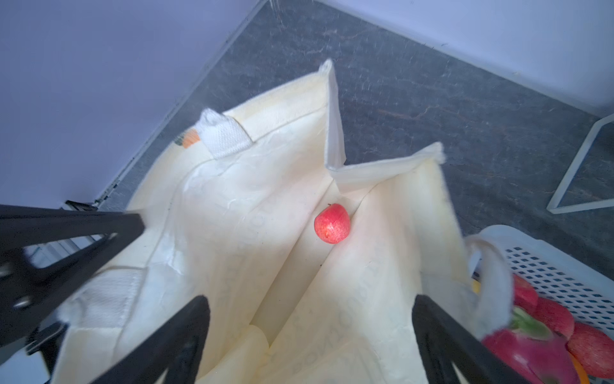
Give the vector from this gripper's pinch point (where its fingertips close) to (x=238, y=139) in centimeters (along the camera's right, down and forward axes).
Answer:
(-5.8, -8.5, 8.3)

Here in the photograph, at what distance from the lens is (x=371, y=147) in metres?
0.44

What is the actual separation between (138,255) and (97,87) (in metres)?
0.42

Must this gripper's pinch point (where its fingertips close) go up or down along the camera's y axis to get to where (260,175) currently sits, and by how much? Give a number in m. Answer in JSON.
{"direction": "up", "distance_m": 0.060}

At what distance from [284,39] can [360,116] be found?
275mm

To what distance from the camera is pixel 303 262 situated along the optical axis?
1.251 feet

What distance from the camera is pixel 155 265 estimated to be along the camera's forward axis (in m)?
0.18

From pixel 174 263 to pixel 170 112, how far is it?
475 millimetres

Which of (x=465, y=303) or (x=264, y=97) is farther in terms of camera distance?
(x=264, y=97)

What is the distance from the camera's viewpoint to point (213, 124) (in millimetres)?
171

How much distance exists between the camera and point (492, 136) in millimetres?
421

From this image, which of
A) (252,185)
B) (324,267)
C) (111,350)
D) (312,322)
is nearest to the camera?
(111,350)

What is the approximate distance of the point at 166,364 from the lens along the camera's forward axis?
0.225 ft

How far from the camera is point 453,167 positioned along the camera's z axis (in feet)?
1.35

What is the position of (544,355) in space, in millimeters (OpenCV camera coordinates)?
(252, 172, 231)

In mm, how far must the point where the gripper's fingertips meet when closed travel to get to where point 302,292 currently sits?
299

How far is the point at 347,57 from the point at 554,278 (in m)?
0.51

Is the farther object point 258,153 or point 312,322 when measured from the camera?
point 312,322

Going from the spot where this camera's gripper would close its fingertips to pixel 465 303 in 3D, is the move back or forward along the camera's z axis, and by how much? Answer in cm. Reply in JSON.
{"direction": "forward", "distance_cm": 3.0}

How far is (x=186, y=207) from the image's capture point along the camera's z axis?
20.2cm

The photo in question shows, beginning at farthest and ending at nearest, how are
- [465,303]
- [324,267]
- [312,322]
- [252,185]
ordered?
[324,267] > [312,322] > [252,185] > [465,303]

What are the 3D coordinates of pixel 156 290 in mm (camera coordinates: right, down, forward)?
(-129, 83, 182)

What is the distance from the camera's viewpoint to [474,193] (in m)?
0.40

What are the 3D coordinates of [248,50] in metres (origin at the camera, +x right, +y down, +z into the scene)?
(-0.153, -0.313, 0.538)

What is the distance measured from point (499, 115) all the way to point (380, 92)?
23.7cm

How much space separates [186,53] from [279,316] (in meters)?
0.59

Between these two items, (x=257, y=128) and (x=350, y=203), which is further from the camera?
(x=350, y=203)
